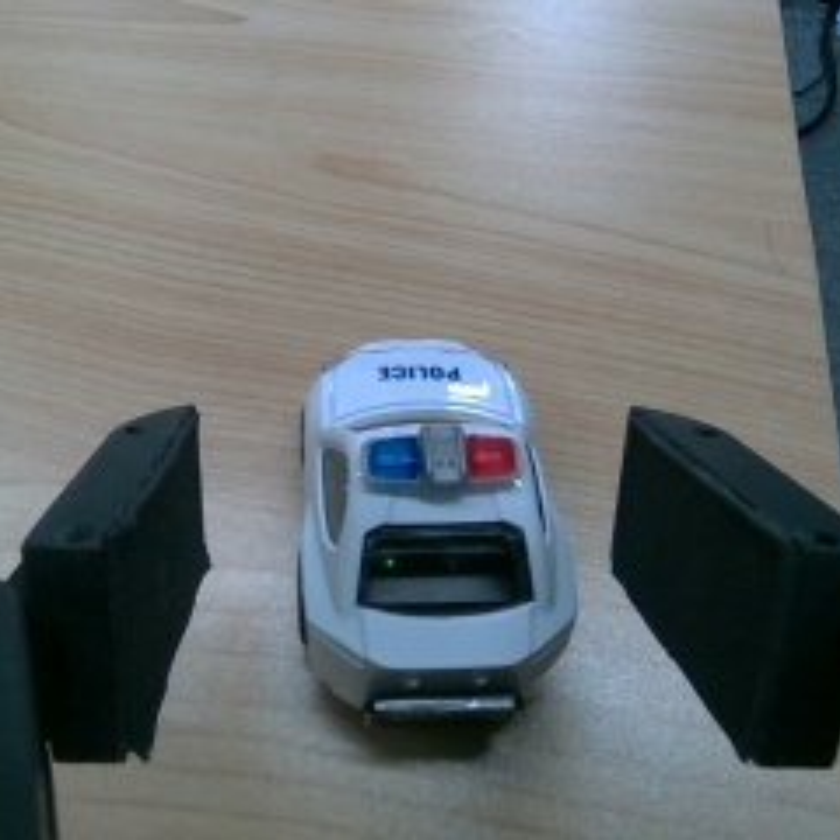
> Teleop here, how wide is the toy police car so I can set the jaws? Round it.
Best guess: 4 centimetres.
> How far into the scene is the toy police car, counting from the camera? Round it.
The camera is 11 centimetres from the toy police car.
